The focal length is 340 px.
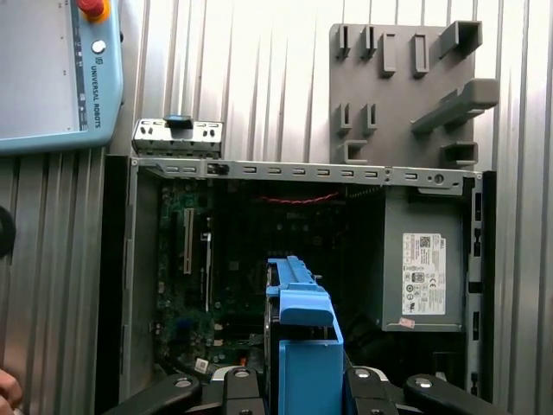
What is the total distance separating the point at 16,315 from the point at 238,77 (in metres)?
0.446

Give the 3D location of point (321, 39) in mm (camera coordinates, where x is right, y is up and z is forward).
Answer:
(64, 248, 487)

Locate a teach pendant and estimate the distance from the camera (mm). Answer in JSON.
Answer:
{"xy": [52, 70], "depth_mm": 437}

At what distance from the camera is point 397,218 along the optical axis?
32.5cm

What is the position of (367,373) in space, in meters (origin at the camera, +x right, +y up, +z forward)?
(0.029, -0.052, 0.110)

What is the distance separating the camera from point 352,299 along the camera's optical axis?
0.431 m

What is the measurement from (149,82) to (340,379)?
0.477 m

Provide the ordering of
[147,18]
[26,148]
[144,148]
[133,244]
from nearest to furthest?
[133,244] < [144,148] < [26,148] < [147,18]

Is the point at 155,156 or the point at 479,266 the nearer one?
the point at 479,266

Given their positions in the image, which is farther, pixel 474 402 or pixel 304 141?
pixel 304 141

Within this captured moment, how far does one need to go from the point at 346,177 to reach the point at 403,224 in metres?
0.075

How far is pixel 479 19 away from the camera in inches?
19.72

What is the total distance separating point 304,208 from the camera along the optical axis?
1.512 ft

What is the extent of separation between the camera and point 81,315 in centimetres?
46.2

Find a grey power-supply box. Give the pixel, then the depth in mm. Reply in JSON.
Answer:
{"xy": [423, 260], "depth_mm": 325}

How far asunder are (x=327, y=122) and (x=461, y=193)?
0.737 ft

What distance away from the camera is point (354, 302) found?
16.59 inches

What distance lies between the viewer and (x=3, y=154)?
439 millimetres

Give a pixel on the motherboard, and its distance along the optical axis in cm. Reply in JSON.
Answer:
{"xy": [225, 260], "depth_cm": 45.4}

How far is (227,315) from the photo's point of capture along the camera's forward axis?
1.476 feet
